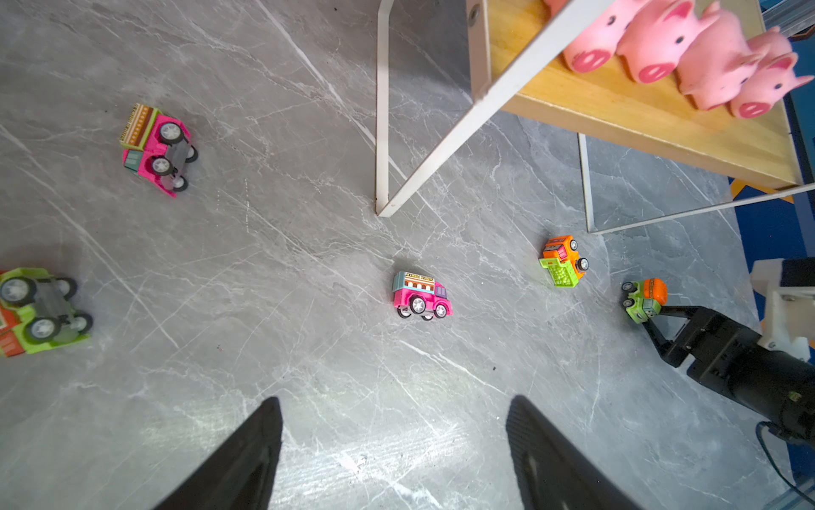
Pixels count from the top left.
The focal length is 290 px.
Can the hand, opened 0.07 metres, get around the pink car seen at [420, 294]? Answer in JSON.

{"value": true}

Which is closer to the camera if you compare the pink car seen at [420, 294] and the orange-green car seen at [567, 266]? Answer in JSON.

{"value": "pink car"}

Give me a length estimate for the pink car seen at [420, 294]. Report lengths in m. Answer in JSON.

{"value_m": 0.045}

